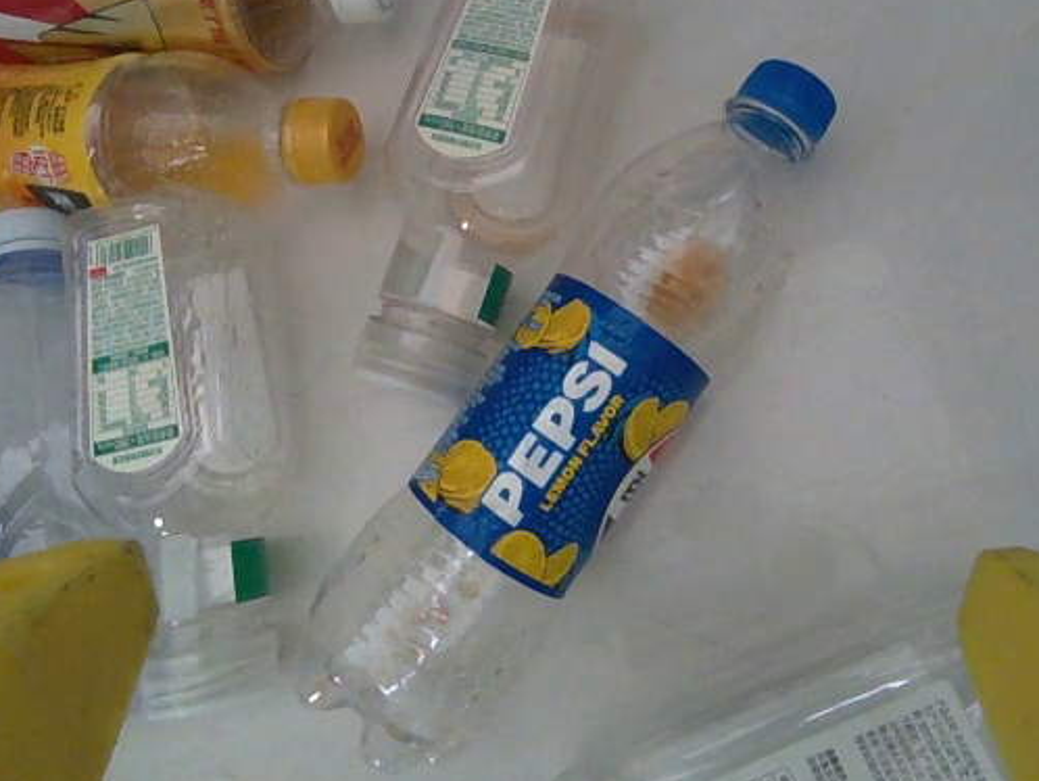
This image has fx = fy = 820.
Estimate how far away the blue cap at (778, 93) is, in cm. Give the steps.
Real span ~ 2.9 cm
Edges: (747, 78), (831, 120)
Span in pixels = sqrt((831 - 747)**2 + (120 - 78)**2) = 94 px
Distance = focal length * real span / span in pixels = 820 * 2.9 / 94 = 25.3 cm
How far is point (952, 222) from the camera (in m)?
0.27
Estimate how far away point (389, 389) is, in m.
0.29
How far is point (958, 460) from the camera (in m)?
0.25
